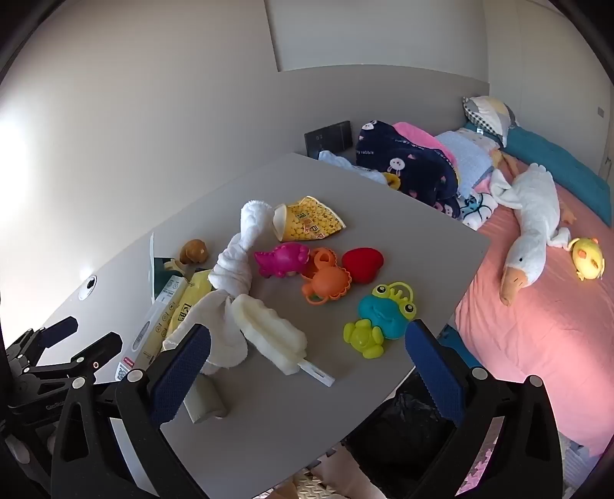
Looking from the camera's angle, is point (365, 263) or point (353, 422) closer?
point (353, 422)

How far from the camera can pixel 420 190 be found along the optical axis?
49.0 centimetres

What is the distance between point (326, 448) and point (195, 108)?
0.548 m

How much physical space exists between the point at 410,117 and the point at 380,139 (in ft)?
1.382

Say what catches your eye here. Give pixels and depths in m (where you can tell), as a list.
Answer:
- white brush [272, 338]: 0.190 m
- goose plush [533, 227]
- black-lined bin [407, 426]: 0.639 m
- blue-green frog [384, 319]: 0.201 m
- yellow snack bag [311, 222]: 0.329 m
- pink bed [557, 345]

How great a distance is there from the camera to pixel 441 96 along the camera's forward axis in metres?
0.870

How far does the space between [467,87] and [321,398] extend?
191.5cm

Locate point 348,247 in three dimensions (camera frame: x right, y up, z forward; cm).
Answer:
(5.5, 1.4, 30.5)

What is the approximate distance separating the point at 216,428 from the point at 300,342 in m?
0.123

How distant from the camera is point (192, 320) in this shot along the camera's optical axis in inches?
7.82

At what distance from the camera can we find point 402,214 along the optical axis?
1.106 ft

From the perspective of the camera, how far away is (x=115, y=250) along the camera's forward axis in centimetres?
37.8

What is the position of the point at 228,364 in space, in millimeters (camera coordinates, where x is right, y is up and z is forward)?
(-75, -102, 200)

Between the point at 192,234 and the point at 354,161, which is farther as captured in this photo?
the point at 354,161

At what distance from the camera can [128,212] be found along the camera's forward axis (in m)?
0.366

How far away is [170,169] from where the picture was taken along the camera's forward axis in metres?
0.389

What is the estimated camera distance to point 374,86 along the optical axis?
0.589m

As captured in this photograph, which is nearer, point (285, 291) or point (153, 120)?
point (285, 291)
